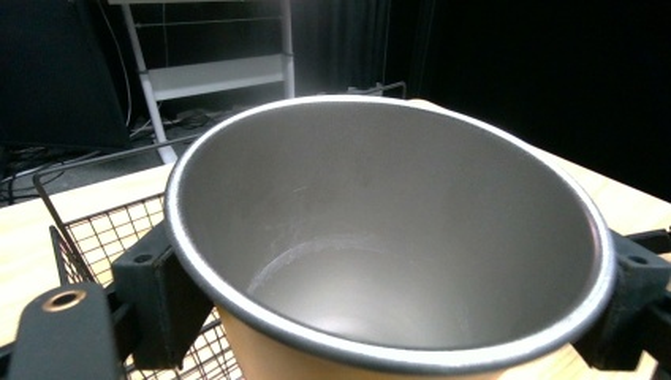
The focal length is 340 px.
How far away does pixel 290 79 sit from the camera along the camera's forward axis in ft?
6.229

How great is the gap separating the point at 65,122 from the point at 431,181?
1.792 m

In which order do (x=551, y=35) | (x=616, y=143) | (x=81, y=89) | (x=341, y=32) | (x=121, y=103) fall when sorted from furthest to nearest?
(x=341, y=32)
(x=121, y=103)
(x=81, y=89)
(x=551, y=35)
(x=616, y=143)

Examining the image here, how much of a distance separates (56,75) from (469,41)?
1633mm

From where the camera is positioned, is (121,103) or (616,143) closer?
(616,143)

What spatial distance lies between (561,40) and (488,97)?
1.043 ft

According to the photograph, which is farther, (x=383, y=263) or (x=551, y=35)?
(x=551, y=35)

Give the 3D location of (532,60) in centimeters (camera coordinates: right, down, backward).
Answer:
(67.4, -44.4, -116.9)

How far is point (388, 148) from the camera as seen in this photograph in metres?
0.100

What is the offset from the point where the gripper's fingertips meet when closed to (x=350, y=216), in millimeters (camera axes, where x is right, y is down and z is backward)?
(-5, 1, 1)

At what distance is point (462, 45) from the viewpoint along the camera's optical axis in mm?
1405

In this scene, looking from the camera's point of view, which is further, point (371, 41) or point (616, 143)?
point (371, 41)

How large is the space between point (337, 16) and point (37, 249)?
233.2 cm

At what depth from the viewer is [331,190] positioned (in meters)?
0.105

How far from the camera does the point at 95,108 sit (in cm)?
138.2

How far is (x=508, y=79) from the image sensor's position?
126.2cm

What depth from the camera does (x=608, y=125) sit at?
1.014 m

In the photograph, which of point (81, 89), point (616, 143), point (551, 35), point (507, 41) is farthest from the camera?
point (81, 89)

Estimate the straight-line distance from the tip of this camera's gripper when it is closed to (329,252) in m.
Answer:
0.019

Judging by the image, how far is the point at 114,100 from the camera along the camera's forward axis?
1364 mm

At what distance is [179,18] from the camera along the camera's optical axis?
1599mm

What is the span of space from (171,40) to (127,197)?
1.509 metres

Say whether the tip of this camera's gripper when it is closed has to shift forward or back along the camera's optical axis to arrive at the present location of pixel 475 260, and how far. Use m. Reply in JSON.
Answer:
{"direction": "back", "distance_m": 0.019}

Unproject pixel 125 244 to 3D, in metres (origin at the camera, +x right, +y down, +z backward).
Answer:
(-0.207, 0.053, -0.336)

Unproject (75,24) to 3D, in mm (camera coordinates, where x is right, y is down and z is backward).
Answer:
(-932, -593, -1219)

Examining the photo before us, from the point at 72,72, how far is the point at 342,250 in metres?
1.638

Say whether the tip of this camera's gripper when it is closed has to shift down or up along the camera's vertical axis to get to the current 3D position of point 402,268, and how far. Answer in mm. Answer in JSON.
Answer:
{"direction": "down", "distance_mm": 19}
